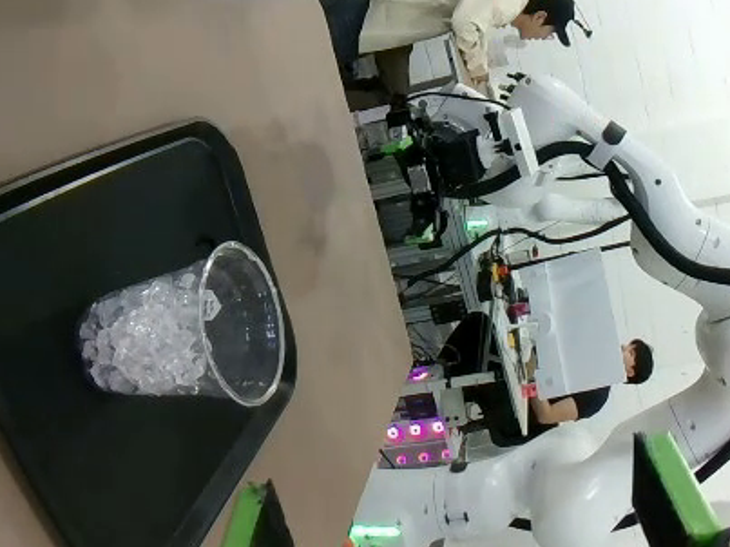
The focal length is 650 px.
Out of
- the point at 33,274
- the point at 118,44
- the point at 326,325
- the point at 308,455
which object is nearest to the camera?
the point at 33,274

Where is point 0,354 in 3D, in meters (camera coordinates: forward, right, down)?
(0.317, -0.200, 0.041)

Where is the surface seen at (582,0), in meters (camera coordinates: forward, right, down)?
(3.488, 1.243, -1.633)

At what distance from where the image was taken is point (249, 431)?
54.6 cm

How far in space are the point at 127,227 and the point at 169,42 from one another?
178 millimetres

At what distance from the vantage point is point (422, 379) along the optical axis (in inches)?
113.11

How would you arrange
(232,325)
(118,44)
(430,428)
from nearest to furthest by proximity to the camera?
(232,325)
(118,44)
(430,428)

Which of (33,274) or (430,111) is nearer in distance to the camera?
(33,274)

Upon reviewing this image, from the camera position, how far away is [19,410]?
0.32 meters

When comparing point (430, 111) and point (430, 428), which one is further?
point (430, 428)

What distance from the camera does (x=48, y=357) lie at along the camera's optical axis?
1.152 feet

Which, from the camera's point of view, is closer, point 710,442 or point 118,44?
point 118,44

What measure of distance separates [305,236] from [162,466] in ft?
1.16

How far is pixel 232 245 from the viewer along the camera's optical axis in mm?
356

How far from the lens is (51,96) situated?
380 mm

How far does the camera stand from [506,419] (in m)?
3.15

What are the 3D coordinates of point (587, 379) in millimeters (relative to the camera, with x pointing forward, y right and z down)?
(2528, 904, 433)

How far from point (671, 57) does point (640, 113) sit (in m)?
0.40

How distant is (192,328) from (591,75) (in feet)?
12.44

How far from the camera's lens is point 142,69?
0.48m

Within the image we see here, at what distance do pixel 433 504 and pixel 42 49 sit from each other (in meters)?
0.80

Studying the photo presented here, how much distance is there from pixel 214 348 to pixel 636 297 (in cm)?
416.9

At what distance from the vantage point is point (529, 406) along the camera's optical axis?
3.00m
